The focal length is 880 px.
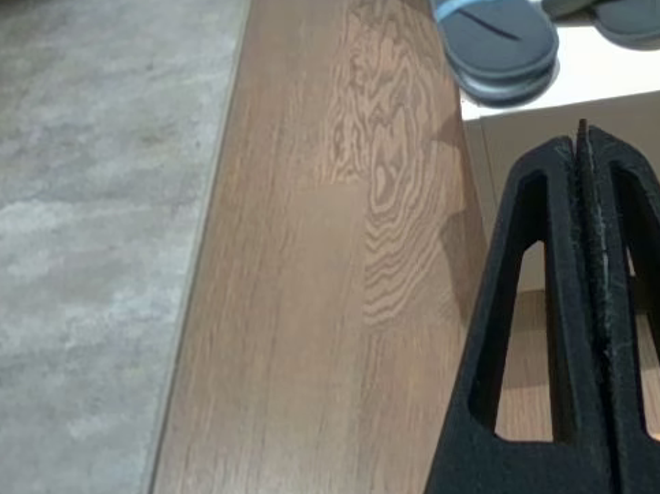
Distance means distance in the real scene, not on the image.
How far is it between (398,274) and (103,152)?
2.136 feet

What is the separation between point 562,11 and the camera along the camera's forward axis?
0.951 m

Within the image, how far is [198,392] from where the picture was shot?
126.2 centimetres

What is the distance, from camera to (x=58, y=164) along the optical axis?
1.673 meters

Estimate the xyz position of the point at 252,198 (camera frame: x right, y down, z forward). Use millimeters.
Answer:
(-126, -86, 1492)

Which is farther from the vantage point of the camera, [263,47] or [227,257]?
[263,47]

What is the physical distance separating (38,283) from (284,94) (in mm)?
526

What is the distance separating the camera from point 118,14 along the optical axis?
6.479 feet

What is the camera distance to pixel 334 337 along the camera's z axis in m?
1.265

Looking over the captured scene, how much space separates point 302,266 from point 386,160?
0.812ft

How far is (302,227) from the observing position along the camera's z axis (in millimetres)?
1421

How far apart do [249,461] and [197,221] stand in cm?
46.1

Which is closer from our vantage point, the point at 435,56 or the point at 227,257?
the point at 227,257

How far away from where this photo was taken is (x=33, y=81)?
1871 mm

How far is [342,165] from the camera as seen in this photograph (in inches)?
58.93

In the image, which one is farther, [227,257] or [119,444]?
[227,257]

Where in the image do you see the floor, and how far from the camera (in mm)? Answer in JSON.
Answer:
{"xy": [312, 320], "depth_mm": 1294}

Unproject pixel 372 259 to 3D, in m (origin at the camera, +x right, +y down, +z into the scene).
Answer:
(0.063, 0.015, 1.341)
